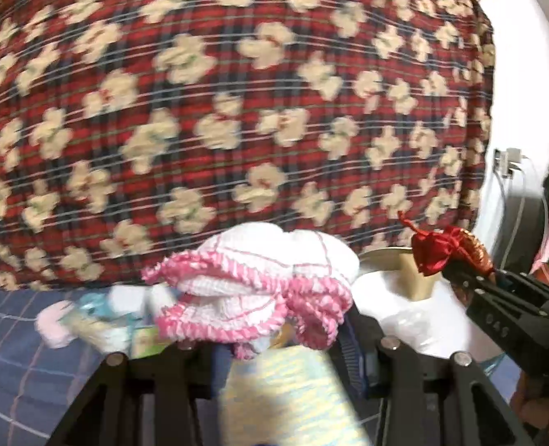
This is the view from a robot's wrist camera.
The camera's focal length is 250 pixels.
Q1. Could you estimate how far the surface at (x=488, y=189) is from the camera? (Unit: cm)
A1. 58.2

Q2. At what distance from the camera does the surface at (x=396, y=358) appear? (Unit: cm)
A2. 6.5

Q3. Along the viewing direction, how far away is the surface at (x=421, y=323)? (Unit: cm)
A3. 26.5

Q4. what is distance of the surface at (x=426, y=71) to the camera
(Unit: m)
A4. 0.384

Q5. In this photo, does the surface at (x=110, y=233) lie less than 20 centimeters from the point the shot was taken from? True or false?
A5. false

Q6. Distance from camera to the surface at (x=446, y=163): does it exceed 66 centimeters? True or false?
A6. false

